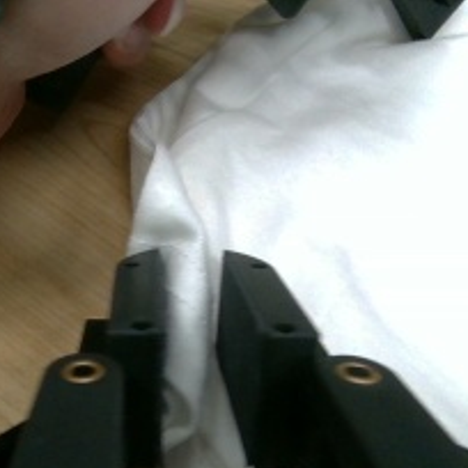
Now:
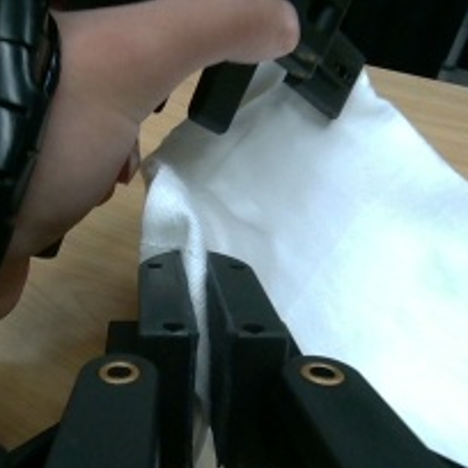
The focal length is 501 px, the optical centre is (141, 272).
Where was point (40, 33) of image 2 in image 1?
out of view
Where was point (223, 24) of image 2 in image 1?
out of view
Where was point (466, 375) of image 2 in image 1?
out of view
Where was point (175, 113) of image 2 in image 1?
out of view
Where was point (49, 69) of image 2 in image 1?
out of view
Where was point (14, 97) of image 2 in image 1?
out of view
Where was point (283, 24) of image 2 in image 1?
out of view
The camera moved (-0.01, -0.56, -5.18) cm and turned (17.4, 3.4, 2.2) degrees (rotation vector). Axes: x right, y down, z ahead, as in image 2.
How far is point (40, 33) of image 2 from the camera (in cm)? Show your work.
Same point in image 1: out of view, so can't triangulate
Depth ≈ 7.5 cm
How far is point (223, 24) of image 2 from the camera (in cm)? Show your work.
Same point in image 1: out of view, so can't triangulate
Depth ≈ 9.1 cm
